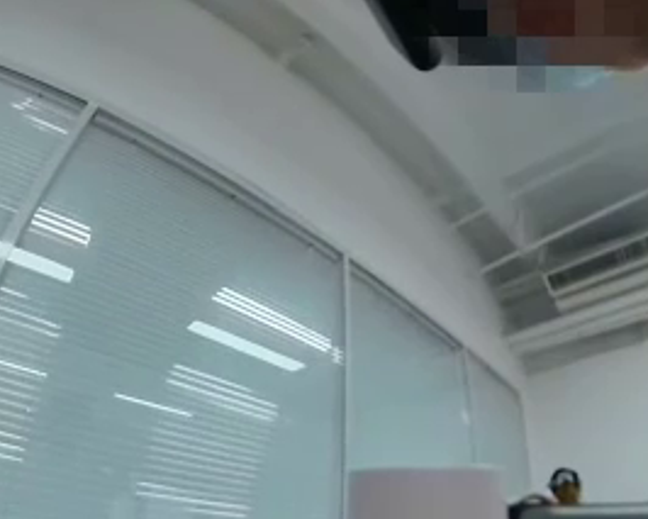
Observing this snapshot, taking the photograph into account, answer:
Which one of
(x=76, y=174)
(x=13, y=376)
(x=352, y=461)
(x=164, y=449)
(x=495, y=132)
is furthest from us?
(x=495, y=132)

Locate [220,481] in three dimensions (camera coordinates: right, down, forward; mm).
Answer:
(-278, 597, 850)

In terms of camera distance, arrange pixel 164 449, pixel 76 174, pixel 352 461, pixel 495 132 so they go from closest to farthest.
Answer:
pixel 164 449 → pixel 76 174 → pixel 352 461 → pixel 495 132

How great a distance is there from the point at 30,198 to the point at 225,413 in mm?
850

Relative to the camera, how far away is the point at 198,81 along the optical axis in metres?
1.773

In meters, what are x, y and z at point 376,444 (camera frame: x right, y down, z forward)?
(0.243, 0.749, 1.405)

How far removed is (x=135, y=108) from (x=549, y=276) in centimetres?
313.9

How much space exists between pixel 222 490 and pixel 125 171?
107.9 cm

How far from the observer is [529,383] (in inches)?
133.39

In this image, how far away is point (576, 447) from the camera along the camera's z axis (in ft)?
8.934

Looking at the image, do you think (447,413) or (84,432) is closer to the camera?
(84,432)

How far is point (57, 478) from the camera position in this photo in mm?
571

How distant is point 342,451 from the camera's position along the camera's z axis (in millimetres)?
1245

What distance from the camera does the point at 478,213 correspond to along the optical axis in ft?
10.565

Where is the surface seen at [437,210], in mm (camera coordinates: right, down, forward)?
(960, -438, 3315)

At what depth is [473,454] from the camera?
2.029 m

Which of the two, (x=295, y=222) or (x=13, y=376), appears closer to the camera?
(x=13, y=376)

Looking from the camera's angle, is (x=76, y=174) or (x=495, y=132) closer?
(x=76, y=174)

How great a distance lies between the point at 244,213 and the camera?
1504 millimetres

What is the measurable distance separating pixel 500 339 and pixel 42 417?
136.73 inches

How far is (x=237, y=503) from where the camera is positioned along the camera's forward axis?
0.848m

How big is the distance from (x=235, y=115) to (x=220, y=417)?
1447 mm

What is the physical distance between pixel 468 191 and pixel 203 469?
298.9 centimetres
